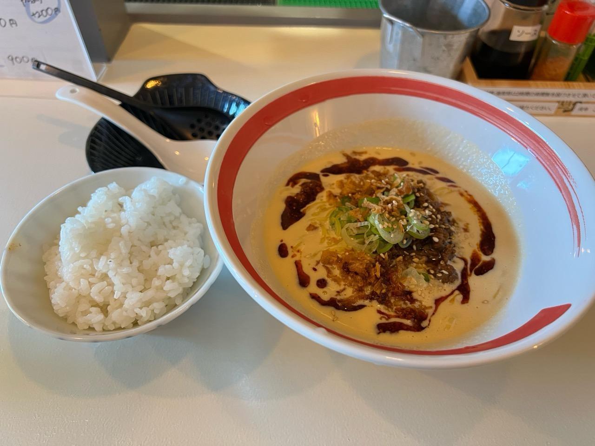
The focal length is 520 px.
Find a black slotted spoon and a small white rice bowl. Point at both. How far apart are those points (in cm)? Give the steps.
Black slotted spoon: at (155, 114), depth ~ 42.9 cm
Small white rice bowl: at (123, 258), depth ~ 32.0 cm
Difference in the image plane ~ 11.2 cm
Depth difference = 42.9 - 32.0 = 10.9 cm
Total distance = sqrt(difference in the image plane**2 + depth difference**2) = sqrt(11.2**2 + 10.9**2) = 15.6 cm
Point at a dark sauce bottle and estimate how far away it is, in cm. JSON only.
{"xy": [501, 58], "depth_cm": 45.6}
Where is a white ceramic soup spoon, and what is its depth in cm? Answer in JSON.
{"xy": [145, 135], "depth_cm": 40.6}
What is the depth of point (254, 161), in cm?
34.5
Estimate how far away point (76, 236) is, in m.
0.316
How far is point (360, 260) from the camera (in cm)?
32.9
